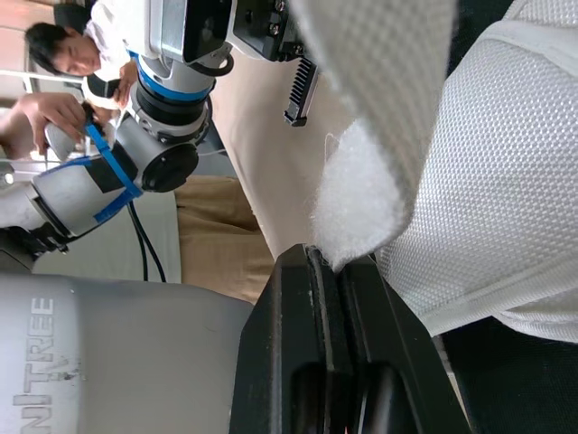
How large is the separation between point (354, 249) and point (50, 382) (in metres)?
0.231

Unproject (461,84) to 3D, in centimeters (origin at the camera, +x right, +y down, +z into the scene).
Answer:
(7.4, -5.8, 15.2)

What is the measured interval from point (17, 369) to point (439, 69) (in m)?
0.268

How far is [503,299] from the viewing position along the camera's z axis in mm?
136

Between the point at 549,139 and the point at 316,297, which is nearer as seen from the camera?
the point at 316,297

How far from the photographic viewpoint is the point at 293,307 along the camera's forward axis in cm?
6.3

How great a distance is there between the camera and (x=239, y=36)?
170mm

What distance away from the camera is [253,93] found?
334mm

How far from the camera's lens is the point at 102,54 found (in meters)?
1.159

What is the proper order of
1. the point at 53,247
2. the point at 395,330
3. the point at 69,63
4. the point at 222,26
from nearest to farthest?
the point at 395,330 → the point at 222,26 → the point at 53,247 → the point at 69,63

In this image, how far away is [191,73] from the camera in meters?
0.254

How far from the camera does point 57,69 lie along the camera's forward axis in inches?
43.18

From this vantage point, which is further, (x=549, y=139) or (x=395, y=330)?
(x=549, y=139)

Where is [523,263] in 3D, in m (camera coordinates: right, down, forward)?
(0.086, 0.017, 0.130)

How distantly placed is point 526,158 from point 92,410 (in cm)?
26.4

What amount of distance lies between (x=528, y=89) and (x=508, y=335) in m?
0.096

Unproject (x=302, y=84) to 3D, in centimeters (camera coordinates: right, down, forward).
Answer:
(0.6, -7.5, 19.7)

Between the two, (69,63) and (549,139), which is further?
(69,63)

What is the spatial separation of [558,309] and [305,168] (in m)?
0.177

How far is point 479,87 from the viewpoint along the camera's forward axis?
0.146 meters

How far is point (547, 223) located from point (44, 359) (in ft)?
0.905

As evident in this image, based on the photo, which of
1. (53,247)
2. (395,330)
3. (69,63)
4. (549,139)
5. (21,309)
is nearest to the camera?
(395,330)

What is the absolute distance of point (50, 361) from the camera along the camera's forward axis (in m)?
0.217
